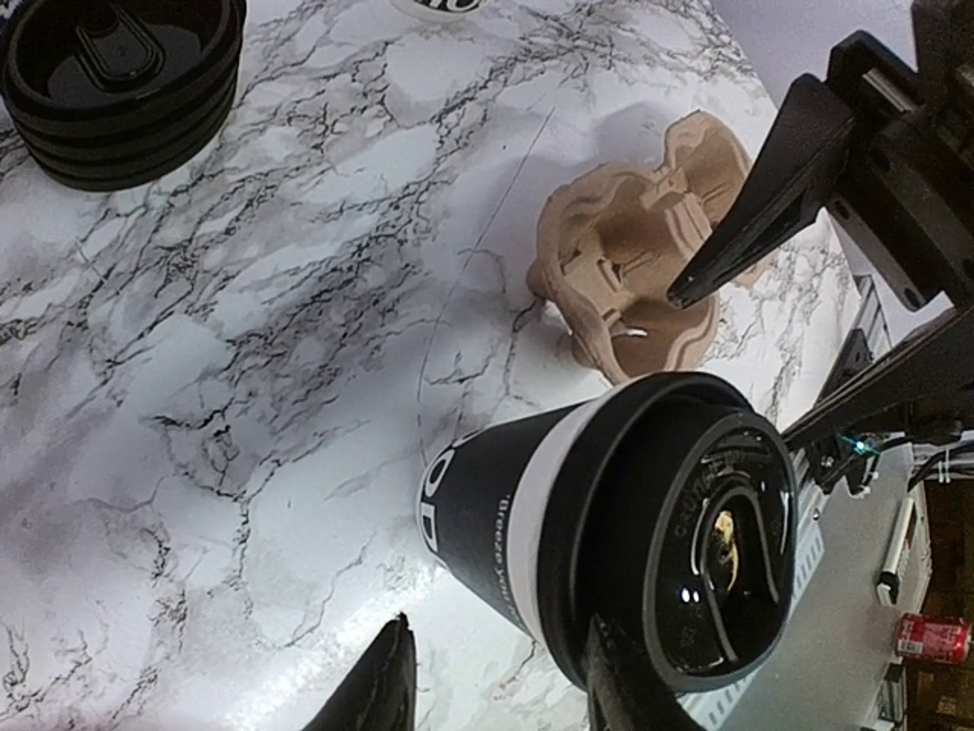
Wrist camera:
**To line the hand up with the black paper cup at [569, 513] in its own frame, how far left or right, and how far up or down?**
right by 0.5 in, up by 0.8 in

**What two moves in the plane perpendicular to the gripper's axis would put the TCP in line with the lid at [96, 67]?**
left by 5.4 in, up by 5.3 in

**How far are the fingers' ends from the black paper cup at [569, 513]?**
1.2 in

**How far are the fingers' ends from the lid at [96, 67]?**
8.3 in

